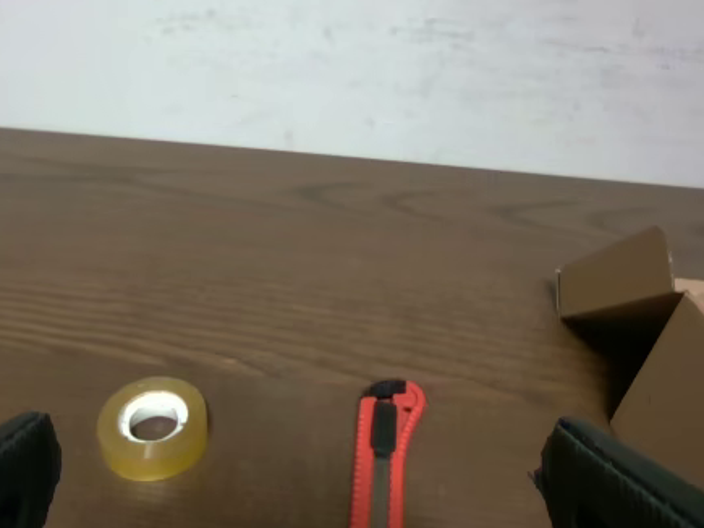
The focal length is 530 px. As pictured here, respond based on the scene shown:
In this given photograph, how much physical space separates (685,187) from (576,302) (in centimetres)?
34.0

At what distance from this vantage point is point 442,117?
1.906 feet

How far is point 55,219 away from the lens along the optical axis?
0.449m

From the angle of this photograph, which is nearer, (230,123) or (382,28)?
(382,28)

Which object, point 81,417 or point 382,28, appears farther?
point 382,28

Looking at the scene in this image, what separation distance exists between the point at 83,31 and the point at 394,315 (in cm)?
45.7

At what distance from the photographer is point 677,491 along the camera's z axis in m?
0.073

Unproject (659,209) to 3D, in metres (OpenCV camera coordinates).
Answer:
(0.317, -0.057, 0.577)

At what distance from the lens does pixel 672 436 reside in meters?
0.266

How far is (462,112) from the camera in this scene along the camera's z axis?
577mm

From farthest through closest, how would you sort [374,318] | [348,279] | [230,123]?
[230,123], [348,279], [374,318]

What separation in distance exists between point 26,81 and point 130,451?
0.517 metres

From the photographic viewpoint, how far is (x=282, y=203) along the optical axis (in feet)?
1.676

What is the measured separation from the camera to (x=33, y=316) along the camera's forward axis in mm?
345

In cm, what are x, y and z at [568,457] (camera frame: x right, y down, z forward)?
(3.6, 3.3, 9.2)

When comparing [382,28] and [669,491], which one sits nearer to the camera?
[669,491]

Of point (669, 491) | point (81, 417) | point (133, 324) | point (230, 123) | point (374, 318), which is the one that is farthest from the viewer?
point (230, 123)

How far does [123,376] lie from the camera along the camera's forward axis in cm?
31.1

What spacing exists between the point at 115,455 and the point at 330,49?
442 mm

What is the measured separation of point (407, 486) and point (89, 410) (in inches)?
7.12

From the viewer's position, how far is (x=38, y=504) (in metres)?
0.088

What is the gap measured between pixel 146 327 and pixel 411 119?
1.218ft

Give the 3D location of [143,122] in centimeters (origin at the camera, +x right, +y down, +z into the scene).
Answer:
(-24.6, -16.7, 59.5)
